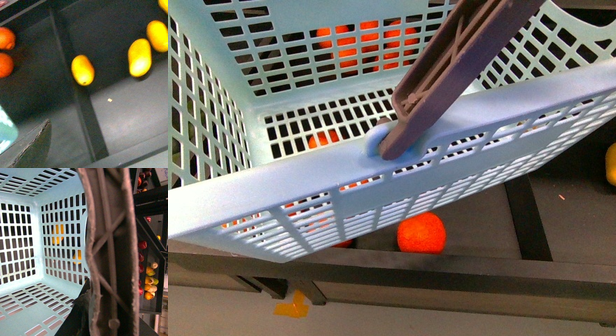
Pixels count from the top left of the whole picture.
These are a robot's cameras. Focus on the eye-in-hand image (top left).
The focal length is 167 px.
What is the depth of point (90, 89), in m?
0.525
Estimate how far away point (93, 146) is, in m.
0.398
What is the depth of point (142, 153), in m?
0.333
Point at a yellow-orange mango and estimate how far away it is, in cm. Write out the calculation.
Pixel: (82, 70)
Edges: (72, 76), (92, 65)
Size in pixels = √((92 - 72)² + (76 - 65)²) = 23 px
Actual size ≈ 7.1 cm
Distance from the camera = focal length × actual size / size in pixels = 167 × 7.1 / 23 = 51.6 cm
